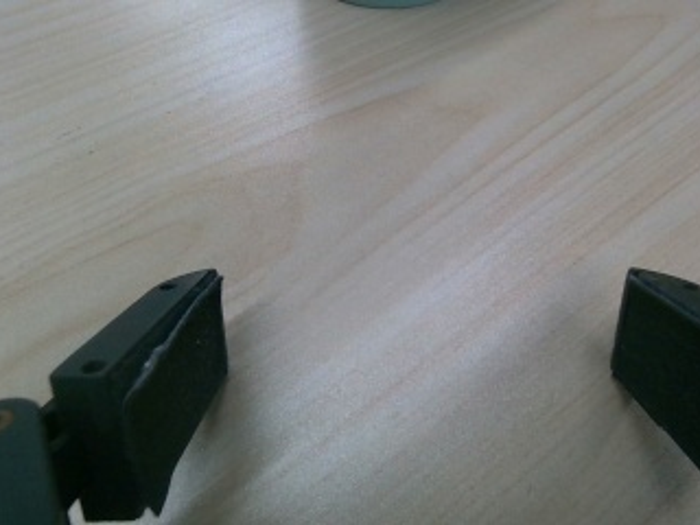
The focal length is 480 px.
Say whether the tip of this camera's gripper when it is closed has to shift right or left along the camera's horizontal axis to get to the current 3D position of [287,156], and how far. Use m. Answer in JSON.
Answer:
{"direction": "left", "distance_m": 0.032}

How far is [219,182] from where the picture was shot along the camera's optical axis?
0.127m

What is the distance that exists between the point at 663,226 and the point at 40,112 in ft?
0.573

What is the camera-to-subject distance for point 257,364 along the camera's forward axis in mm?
104

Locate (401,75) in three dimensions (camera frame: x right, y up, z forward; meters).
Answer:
(0.016, 0.057, 0.144)

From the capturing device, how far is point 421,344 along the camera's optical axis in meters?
0.104

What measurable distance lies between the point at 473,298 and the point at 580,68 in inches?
3.44

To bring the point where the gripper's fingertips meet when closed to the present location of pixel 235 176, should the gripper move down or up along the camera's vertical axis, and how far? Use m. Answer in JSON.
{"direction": "up", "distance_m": 0.031}

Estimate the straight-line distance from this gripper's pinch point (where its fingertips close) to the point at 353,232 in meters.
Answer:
0.021

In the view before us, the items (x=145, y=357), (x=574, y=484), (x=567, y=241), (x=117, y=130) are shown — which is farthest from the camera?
(x=117, y=130)

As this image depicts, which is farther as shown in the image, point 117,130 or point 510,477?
point 117,130

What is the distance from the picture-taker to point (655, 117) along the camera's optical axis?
13.3 centimetres

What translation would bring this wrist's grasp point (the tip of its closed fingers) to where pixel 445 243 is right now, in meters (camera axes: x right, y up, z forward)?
(0.008, 0.012, 0.003)

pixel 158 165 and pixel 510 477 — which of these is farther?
pixel 158 165

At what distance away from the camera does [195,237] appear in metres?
0.119

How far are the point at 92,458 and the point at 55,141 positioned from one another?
107 millimetres

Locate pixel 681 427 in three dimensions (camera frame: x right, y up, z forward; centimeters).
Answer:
(5.2, -2.6, 7.1)

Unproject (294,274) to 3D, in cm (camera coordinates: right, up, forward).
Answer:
(-1.3, -0.3, 11.3)

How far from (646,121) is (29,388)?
0.558ft

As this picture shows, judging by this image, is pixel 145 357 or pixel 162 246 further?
pixel 162 246

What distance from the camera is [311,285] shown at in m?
0.112

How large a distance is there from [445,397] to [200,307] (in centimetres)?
5.3

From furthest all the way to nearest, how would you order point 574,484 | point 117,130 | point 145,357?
point 117,130
point 574,484
point 145,357

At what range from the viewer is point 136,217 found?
0.403ft

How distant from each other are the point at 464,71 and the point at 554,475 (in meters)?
0.114

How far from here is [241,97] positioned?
0.464 ft

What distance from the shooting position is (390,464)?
0.093 metres
